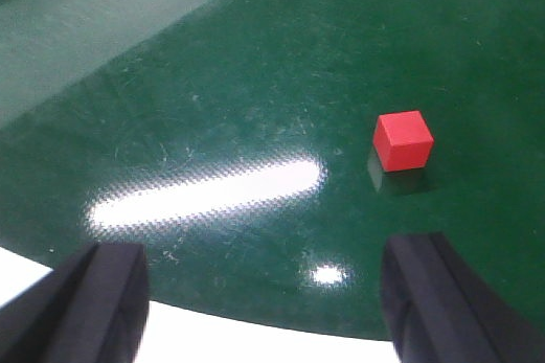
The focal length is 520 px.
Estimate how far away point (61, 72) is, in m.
0.524
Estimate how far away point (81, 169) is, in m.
0.443
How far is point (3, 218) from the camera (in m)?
0.412
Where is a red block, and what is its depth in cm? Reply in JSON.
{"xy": [401, 139], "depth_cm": 41.4}
